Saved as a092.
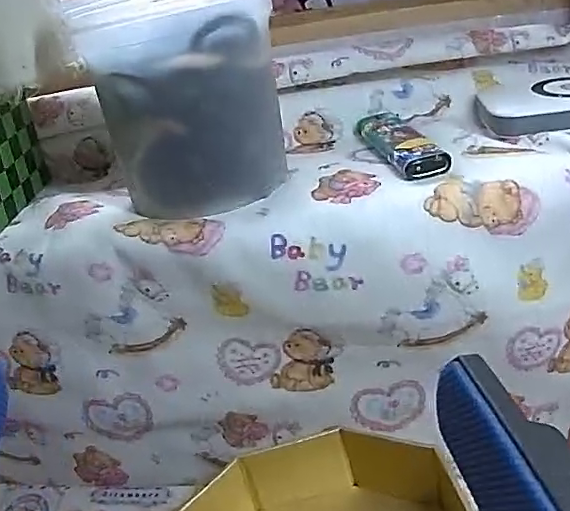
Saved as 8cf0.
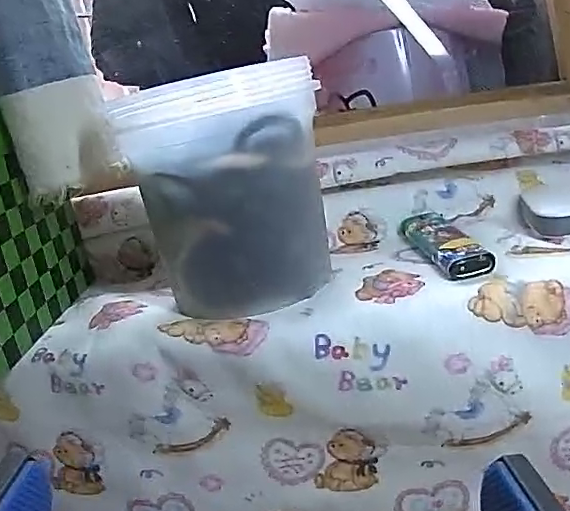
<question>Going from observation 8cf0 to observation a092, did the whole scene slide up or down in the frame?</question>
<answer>Up.</answer>
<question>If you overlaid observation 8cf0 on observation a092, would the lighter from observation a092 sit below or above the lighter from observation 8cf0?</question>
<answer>Above.</answer>
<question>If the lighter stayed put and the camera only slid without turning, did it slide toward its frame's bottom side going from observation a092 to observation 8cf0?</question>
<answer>No.</answer>
